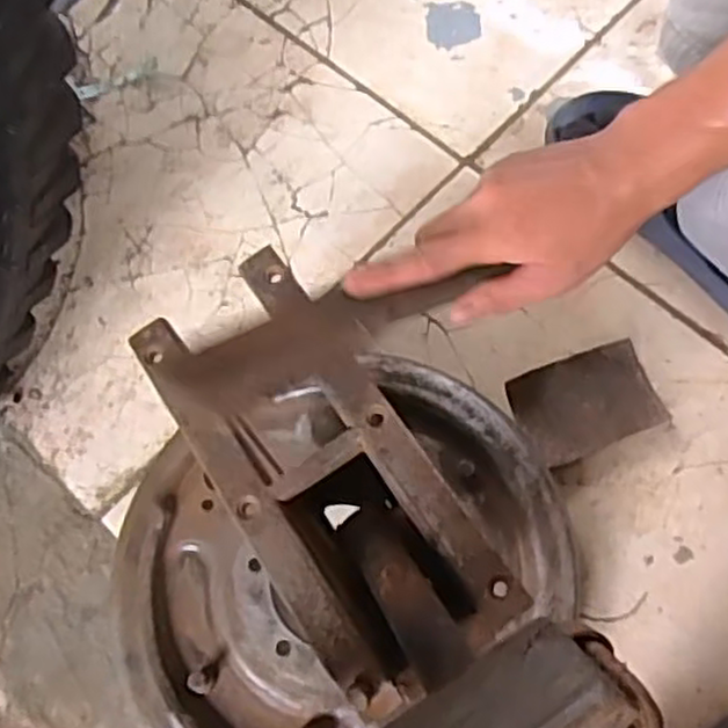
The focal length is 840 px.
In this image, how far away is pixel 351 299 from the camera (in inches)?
17.15

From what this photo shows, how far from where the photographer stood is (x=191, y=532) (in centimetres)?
59.2

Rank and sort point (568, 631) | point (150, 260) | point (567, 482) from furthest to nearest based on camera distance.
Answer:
point (150, 260) → point (567, 482) → point (568, 631)

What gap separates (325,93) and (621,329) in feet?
1.085

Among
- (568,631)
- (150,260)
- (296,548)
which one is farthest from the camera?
(150,260)

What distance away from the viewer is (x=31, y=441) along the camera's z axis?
0.654 meters

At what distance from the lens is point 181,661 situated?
563 mm

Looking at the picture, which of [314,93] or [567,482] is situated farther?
[314,93]

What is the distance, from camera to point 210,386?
1.293 ft

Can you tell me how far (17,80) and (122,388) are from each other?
0.281m

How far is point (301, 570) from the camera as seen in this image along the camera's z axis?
1.423ft

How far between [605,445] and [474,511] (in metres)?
0.109

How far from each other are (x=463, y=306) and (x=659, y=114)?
0.454 ft

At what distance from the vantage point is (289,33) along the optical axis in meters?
0.770

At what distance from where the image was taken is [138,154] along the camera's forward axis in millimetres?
744

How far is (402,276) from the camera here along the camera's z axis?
1.430 ft

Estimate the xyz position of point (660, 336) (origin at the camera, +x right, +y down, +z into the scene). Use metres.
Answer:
(0.224, -0.021, 0.629)

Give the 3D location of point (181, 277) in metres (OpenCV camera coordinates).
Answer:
(-0.147, -0.070, 0.683)

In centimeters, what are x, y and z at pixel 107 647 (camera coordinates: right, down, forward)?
(-17.7, 19.6, 59.5)

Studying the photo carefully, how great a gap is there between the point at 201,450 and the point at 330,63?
434 millimetres

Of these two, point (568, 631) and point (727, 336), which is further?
point (727, 336)

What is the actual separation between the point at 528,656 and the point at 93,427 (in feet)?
1.616

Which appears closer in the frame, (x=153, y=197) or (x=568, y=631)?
(x=568, y=631)
